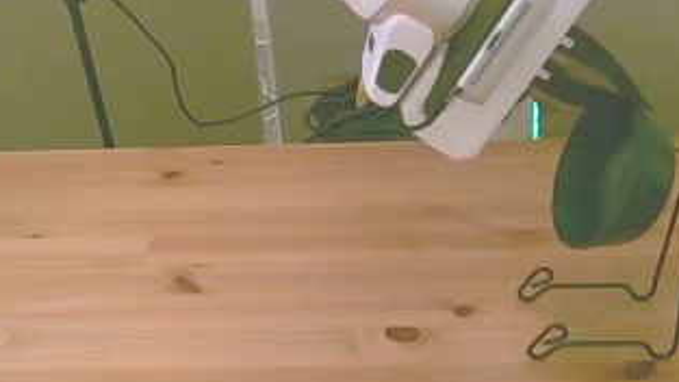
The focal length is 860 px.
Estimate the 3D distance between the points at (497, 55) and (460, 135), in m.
0.065
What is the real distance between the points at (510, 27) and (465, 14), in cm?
3.8
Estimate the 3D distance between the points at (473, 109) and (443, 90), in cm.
2.7
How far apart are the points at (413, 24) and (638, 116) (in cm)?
19.5
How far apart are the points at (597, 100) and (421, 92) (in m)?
0.132
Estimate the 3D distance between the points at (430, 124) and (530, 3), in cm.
10.8
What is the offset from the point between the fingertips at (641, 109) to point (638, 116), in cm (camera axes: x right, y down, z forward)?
-0.5, 0.6, -1.0
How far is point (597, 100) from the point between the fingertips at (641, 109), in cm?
4.2
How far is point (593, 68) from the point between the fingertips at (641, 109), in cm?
6.1
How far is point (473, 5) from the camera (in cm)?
55.5
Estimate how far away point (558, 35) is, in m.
0.586
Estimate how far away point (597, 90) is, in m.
0.615
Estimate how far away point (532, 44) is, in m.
0.585
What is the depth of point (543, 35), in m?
0.583
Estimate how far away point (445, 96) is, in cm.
60.5
